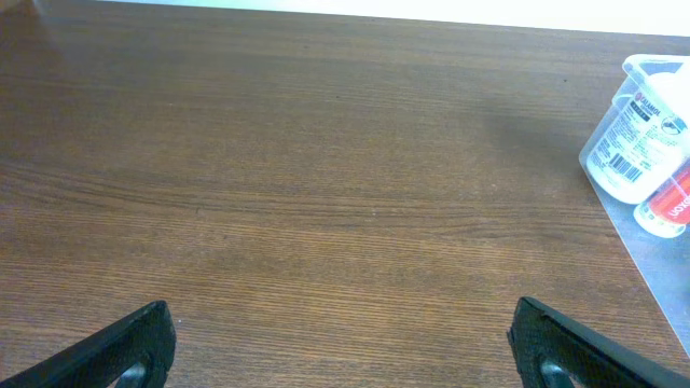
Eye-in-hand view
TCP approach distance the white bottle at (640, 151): 7.6 inches
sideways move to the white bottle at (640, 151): right: 9.2 inches
